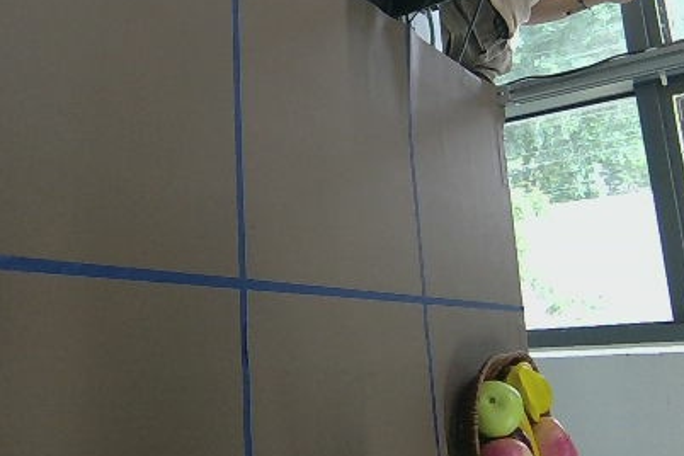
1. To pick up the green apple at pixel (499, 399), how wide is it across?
Just about 64 mm.
